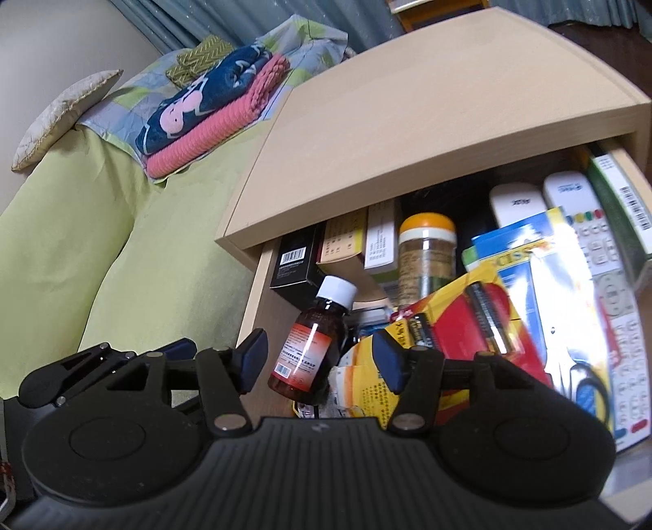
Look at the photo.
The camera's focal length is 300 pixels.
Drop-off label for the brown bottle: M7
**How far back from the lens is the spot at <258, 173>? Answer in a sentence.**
The photo places the spot at <258, 173> at a depth of 30.7 centimetres.

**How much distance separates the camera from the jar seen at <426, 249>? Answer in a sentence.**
The jar seen at <426, 249> has a depth from the camera of 20.2 centimetres.

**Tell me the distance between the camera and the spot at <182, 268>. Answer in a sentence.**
From the look of it, the spot at <182, 268> is 44.7 centimetres from the camera.

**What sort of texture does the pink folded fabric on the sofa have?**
The pink fabric has a chunky, ribbed texture.

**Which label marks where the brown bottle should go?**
The brown bottle should go to M7.

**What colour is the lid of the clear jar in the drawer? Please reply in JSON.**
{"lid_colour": "orange"}

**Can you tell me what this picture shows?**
A black robot gripper is in front of an open wooden drawer full of bottles, boxes, packets and remote controls, with a green sofa holding folded textiles beside it.

